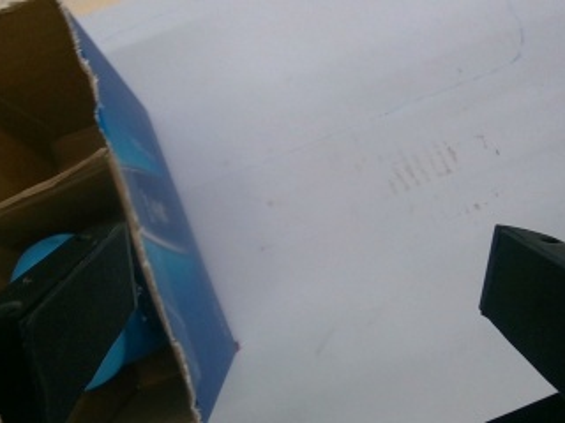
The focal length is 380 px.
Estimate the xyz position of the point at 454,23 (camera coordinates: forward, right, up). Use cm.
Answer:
(37.2, 16.5, 18.1)

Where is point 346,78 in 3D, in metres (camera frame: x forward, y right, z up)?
(0.361, 0.060, 0.125)

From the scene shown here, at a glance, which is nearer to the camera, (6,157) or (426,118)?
(6,157)

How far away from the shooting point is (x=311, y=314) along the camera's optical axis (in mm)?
330

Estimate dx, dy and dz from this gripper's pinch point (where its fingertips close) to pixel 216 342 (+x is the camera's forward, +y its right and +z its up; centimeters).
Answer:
(14.1, -5.0, -8.1)

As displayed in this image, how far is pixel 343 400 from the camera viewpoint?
322 mm

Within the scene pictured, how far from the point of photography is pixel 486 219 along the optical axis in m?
0.341

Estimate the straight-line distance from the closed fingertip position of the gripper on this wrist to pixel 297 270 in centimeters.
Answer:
22.6

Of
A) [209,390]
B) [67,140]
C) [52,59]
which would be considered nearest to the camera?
[209,390]

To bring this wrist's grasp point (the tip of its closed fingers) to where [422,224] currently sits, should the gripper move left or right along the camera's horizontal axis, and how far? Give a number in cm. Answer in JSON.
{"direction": "right", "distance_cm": 11.7}

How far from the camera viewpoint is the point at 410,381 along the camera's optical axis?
32.4cm

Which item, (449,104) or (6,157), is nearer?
(6,157)

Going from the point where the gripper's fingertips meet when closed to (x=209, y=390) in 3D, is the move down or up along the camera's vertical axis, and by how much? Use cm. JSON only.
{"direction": "down", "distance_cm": 8.5}

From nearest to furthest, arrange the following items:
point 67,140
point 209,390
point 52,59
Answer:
point 209,390 → point 52,59 → point 67,140

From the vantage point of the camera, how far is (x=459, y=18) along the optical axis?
14.72 inches

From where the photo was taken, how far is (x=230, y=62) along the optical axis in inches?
14.25

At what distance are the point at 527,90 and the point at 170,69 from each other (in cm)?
33.2

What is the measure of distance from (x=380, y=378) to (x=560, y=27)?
14.39 inches

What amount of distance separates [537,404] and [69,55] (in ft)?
1.441

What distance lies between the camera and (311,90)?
14.14 inches

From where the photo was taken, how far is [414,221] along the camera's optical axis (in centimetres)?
34.1

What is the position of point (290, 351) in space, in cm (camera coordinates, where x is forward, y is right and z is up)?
(32.6, 0.6, -11.9)

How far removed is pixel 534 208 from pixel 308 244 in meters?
0.201

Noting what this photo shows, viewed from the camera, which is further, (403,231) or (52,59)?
(403,231)

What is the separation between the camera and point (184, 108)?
0.353 m

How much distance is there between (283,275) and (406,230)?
0.116 meters

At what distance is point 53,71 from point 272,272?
224 millimetres
